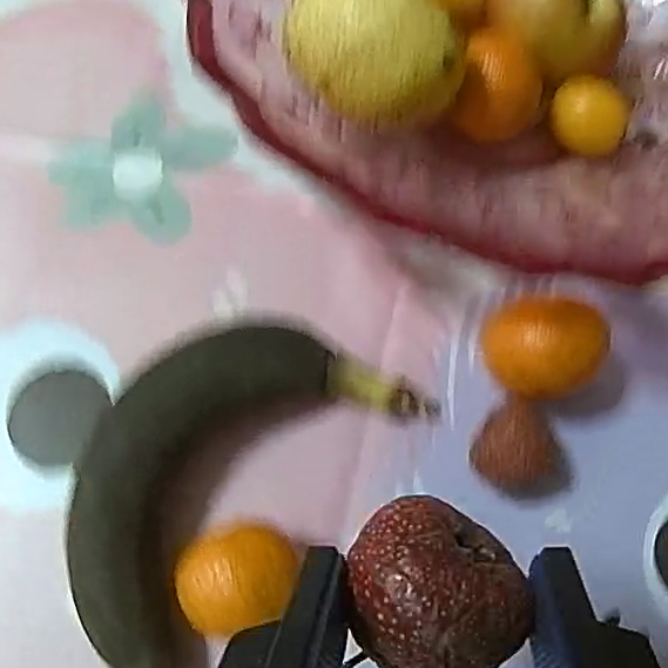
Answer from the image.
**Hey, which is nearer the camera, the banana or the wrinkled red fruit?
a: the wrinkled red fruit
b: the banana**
a

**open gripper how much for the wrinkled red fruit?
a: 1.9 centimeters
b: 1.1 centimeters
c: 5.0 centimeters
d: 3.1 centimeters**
d

